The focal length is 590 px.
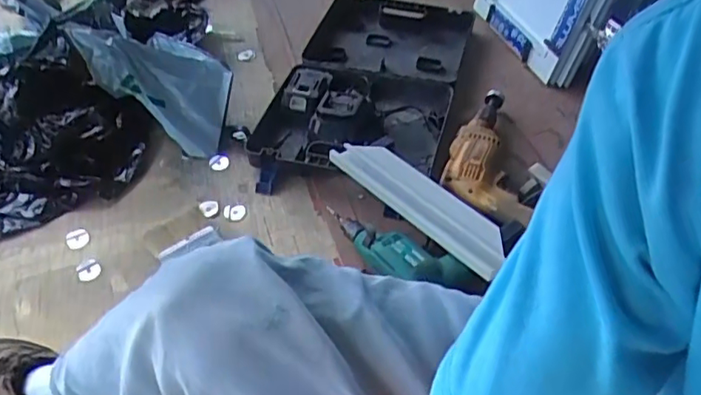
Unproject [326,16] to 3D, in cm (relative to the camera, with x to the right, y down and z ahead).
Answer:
(-5.0, -37.7, 122.7)

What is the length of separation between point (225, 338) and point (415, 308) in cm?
12.0

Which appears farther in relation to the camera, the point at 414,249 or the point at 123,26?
the point at 123,26

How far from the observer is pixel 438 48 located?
50.13 inches

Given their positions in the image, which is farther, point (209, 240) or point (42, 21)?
point (42, 21)

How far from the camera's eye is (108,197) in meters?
0.971

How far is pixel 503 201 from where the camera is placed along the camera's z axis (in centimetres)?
87.8

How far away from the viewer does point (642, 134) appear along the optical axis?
0.216 m

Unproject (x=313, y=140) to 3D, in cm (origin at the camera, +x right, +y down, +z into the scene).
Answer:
(-6.3, -9.8, 101.2)

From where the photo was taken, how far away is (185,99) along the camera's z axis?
3.347 ft

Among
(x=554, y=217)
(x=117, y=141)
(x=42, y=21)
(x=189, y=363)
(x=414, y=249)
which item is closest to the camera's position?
(x=554, y=217)

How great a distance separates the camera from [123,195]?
38.79 inches

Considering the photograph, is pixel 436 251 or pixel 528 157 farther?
pixel 528 157

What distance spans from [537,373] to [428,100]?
0.899 m

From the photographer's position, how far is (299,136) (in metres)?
1.045

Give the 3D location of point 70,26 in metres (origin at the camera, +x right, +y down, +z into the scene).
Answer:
(-0.462, -0.282, 0.979)

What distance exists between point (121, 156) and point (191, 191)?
5.78 inches

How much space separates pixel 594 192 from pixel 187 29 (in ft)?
3.962

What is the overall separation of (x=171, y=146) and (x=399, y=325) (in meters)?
0.772

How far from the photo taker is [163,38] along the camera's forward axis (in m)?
1.164

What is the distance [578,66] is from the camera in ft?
3.634

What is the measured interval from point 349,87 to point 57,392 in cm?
70.7

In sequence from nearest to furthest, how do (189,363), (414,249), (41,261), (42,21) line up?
(189,363)
(414,249)
(41,261)
(42,21)
